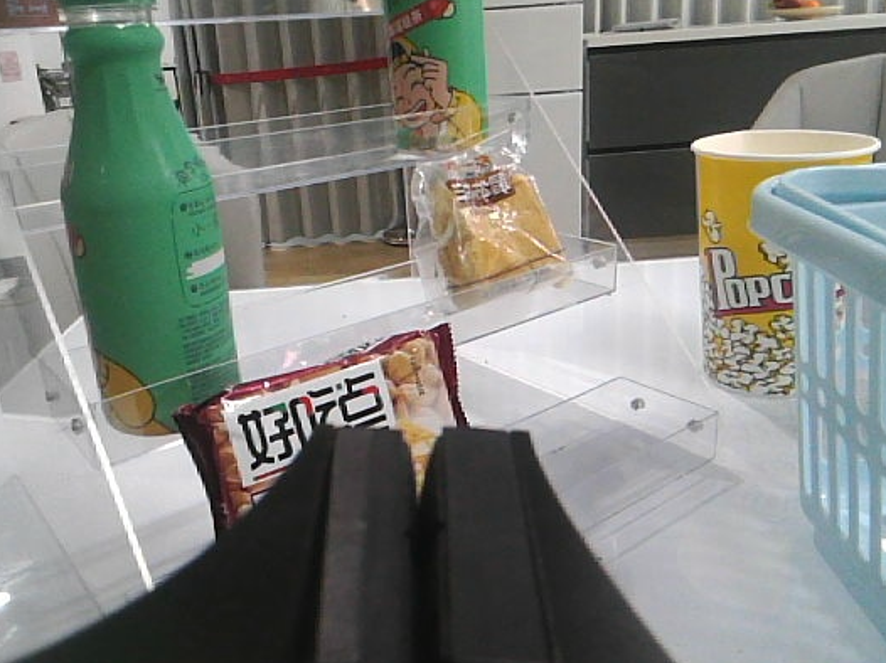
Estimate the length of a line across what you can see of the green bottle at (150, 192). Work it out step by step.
Real size ≈ 6.3 cm
Edge pixels: (63, 207), (212, 182)
Size in pixels = √((212 − 63)² + (207 − 182)²) = 151 px
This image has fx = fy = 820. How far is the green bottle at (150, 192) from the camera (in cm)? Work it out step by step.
Depth = focal length × real size / size in pixels = 820 × 6.3 / 151 = 34.2 cm
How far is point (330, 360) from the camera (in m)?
0.389
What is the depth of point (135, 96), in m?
0.346
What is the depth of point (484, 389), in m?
0.648
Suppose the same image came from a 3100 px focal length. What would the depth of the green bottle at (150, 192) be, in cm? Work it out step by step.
Depth = focal length × real size / size in pixels = 3100 × 6.3 / 151 = 129.3 cm
